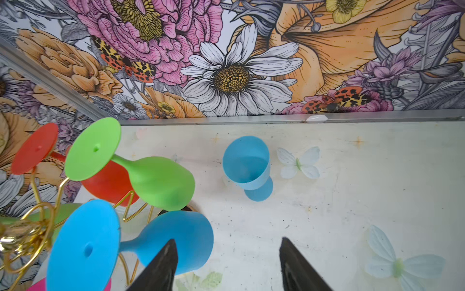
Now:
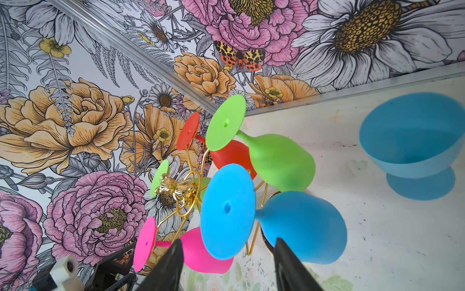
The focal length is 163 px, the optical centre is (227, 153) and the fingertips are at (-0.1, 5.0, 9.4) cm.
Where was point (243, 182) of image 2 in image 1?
[108, 221]
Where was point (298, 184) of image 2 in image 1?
[179, 203]
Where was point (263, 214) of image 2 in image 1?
[136, 244]
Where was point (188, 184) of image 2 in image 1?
[32, 223]
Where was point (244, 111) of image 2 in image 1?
[119, 135]
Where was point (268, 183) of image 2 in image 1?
[151, 204]
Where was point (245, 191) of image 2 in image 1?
[110, 230]
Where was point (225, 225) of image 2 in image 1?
[83, 270]
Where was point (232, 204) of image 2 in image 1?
[94, 245]
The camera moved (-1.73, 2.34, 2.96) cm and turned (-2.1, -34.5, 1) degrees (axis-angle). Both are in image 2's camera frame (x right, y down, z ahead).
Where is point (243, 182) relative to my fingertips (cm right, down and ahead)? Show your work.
Match in image 1: (108, 221)
Lens distortion: small, but non-square pixels can throw off triangulation
Estimated depth ≈ 13.6 cm
Right of the camera ≈ 1.3 cm
Down from the camera ≈ 2.2 cm
Offset = (right, down, depth) - fingertips = (1.3, 2.2, 13.6) - (-0.1, 5.0, 9.4) = (1.4, -2.8, 4.2) cm
If I closed now, would that point be between the fingertips? no
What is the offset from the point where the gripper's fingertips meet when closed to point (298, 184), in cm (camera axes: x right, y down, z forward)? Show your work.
Match in image 1: (179, 203)
Lens distortion: small
With the camera's turn undone = (179, 203) rotated by (2.1, 34.5, -1) degrees = (281, 197)
Shift in x = 281 - 298 = -17 px
Pixels from centre = 281 - 227 = 54 px
Depth = (focal length * move right - pixels from centre * move ahead) / shift = (163 * (-1.73) - 54 * 2.96) / (-17) = (-281.99 - 159.84) / (-17) = -441.83 / (-17) = 26.0 cm
Right of the camera ≈ 11.3 cm
Down from the camera ≈ 4.5 cm
Offset = (right, down, depth) - fingertips = (11.3, 4.5, 26.0) - (-0.1, 5.0, 9.4) = (11.4, -0.5, 16.6) cm
If I closed now, would that point be between the fingertips? no
